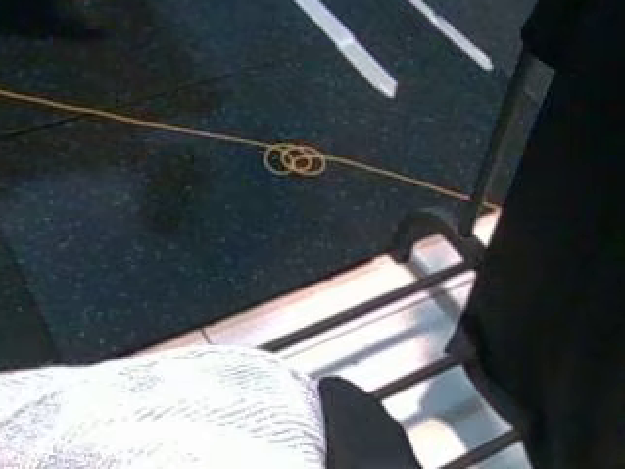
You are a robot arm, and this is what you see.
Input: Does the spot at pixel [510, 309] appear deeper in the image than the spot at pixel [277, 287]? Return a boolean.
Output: false
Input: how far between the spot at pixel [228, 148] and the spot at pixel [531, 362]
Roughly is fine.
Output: roughly 59 centimetres
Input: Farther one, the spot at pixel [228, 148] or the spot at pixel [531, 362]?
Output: the spot at pixel [228, 148]
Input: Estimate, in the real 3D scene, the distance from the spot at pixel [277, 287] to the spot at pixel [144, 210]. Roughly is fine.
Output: roughly 22 centimetres
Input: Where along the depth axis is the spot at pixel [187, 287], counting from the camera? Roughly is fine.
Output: roughly 103 centimetres
